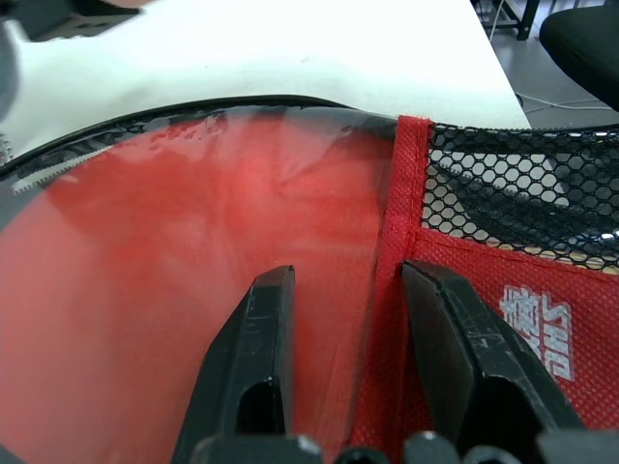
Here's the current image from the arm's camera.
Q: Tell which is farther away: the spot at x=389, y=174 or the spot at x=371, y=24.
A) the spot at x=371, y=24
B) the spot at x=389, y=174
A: A
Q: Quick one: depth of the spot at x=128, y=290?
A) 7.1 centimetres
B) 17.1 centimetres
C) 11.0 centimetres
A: C
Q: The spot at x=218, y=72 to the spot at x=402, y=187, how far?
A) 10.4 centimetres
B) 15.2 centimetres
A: B
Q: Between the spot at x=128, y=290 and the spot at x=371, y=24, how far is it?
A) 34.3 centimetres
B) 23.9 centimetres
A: B
